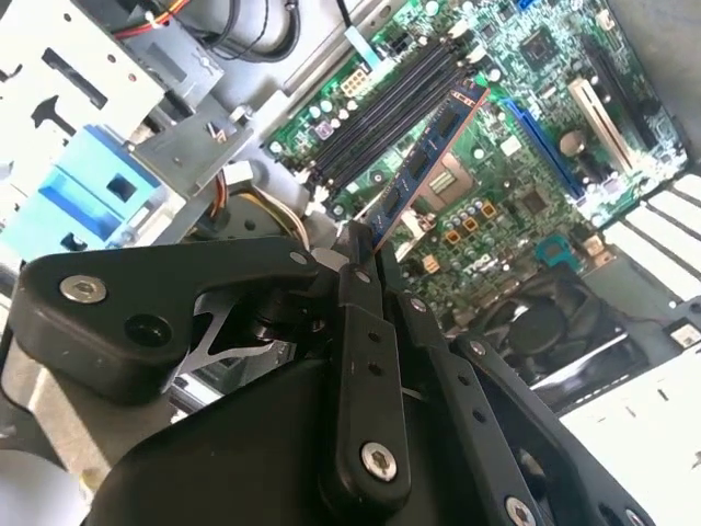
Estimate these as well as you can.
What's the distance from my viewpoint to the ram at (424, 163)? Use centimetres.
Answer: Approximately 14.1 cm.
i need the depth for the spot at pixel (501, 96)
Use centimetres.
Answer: Approximately 32.4 cm.
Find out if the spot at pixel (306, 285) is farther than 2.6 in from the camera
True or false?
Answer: True.
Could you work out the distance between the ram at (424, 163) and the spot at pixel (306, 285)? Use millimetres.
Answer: Approximately 61 mm.
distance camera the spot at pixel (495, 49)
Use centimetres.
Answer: Approximately 30.9 cm.
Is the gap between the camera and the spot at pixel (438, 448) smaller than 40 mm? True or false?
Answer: False.
